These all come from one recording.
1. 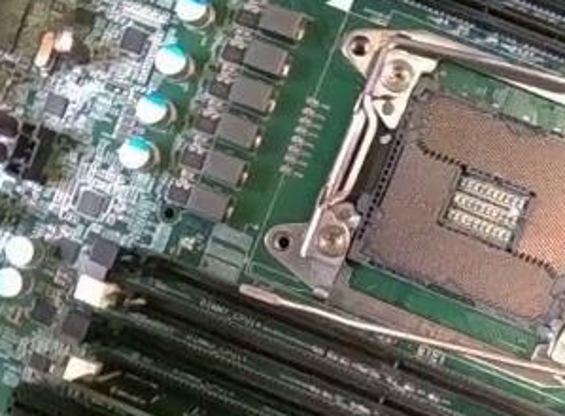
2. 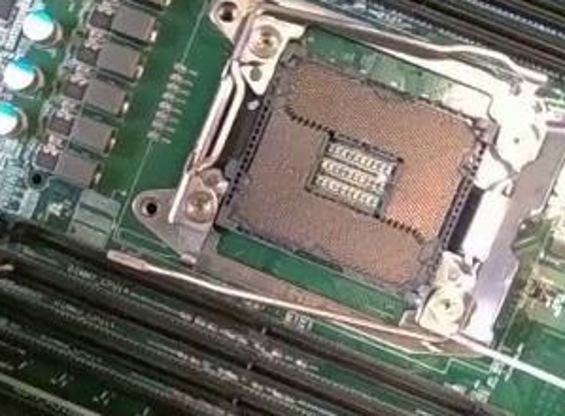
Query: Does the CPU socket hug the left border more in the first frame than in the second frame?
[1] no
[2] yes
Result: 1
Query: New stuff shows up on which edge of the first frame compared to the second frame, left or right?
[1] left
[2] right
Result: 1
